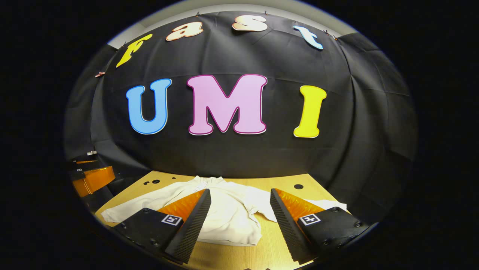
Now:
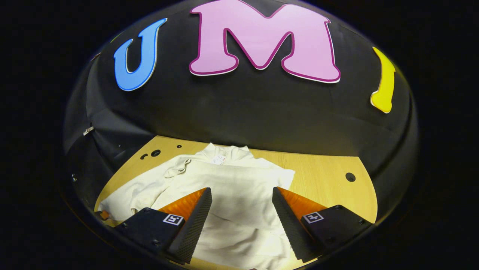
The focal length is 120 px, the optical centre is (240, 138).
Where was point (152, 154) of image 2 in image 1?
[153, 182]
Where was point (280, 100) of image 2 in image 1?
[236, 146]
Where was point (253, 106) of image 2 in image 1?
[222, 150]
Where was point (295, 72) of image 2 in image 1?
[240, 132]
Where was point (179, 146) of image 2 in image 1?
[173, 178]
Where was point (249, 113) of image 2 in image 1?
[221, 155]
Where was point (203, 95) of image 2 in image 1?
[194, 145]
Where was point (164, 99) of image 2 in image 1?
[167, 144]
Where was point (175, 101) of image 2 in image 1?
[175, 146]
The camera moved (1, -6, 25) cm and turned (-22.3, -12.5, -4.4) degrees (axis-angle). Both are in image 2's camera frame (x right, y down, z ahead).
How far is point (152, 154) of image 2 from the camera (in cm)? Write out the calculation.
In image 1: (153, 182)
Lens distortion: too large to triangulate
Depth by eye ~ 46.5 cm
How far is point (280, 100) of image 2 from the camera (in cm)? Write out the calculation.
In image 1: (236, 146)
Lens distortion: too large to triangulate
Depth by eye ~ 27.5 cm
